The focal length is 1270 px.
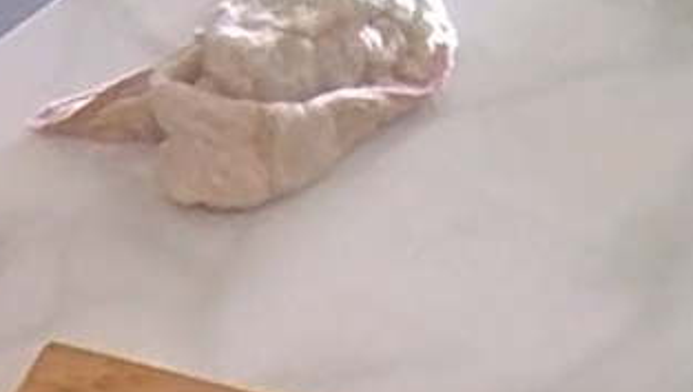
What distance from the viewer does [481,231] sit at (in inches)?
17.22

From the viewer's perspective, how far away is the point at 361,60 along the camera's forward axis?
484mm

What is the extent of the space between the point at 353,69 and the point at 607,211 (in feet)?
0.353

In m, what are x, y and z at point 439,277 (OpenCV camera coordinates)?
(0.030, 0.027, 0.422)

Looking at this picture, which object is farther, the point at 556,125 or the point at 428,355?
the point at 556,125

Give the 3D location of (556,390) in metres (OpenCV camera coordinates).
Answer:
(0.064, 0.059, 0.394)

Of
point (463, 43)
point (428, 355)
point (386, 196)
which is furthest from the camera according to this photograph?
point (463, 43)

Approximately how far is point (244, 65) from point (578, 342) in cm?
15.1

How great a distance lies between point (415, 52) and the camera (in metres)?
0.502

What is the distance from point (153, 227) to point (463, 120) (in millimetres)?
123

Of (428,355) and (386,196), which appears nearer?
(428,355)

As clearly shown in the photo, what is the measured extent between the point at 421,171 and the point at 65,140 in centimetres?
13.7

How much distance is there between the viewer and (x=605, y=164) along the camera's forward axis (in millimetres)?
464

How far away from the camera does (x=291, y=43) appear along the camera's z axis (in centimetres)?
46.1

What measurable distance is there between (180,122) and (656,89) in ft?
0.607

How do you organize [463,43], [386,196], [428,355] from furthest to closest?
[463,43] → [386,196] → [428,355]

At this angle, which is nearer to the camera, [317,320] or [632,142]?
[317,320]

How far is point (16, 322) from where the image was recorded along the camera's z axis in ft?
1.377

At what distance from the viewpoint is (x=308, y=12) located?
47.0cm

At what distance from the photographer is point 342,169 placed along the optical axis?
0.463 metres

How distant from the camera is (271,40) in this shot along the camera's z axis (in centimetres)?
45.8

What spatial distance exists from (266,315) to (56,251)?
3.30 inches

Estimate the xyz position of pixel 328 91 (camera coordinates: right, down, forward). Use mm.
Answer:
(-7, -38, 465)
